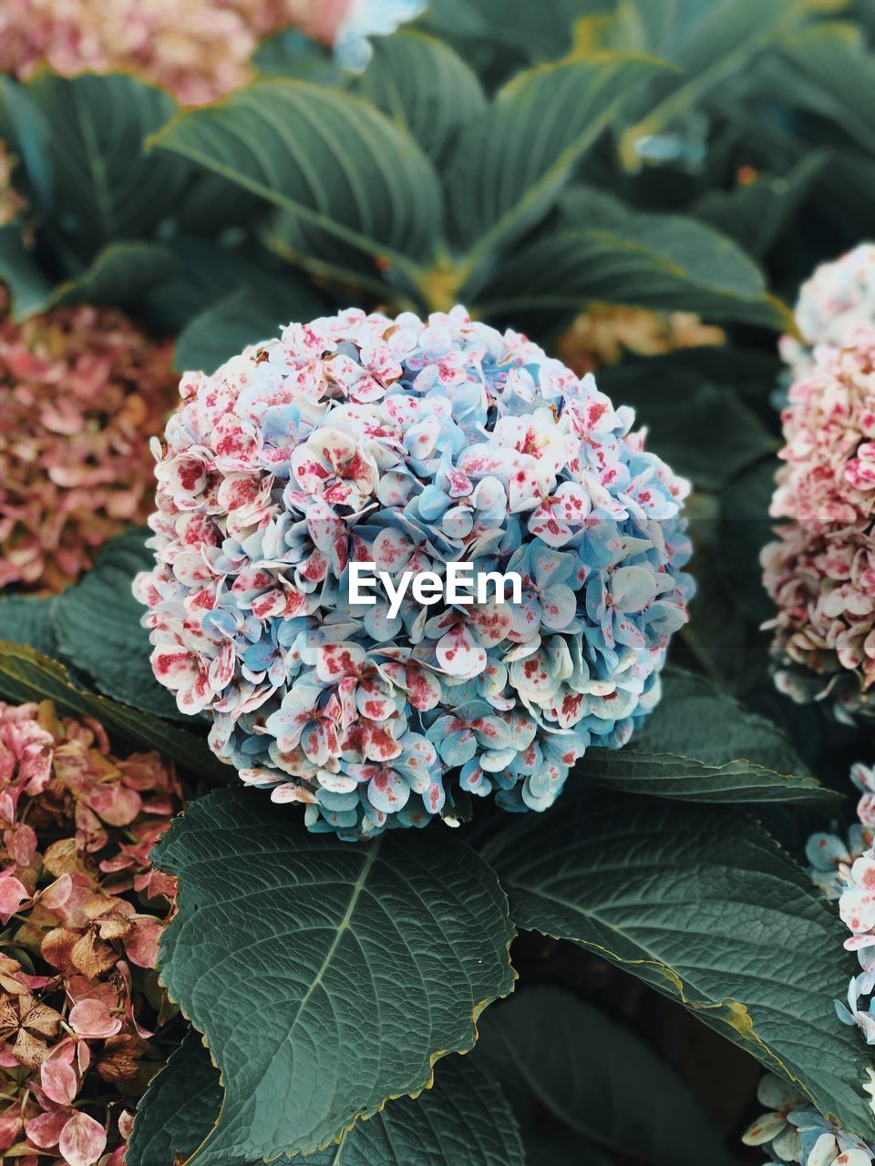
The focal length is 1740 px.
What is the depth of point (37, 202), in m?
0.814
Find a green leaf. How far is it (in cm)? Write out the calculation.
Location: (636, 273)
Edges: (499, 271), (762, 275)
Size in pixels = sqrt((762 - 499)^2 + (275 - 271)^2) = 263 px
Actual size ≈ 11.1 cm
Depth = focal length * actual size / size in pixels = 1740 * 11.1 / 263 = 73.4 cm
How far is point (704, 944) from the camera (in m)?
0.567
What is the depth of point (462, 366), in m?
0.548
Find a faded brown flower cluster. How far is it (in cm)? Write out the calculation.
Location: (630, 335)
Edges: (557, 345), (720, 328)
Size in pixels = sqrt((720 - 557)^2 + (345 - 328)^2) = 164 px
Actual size ≈ 7.9 cm
Depth = focal length * actual size / size in pixels = 1740 * 7.9 / 164 = 83.8 cm
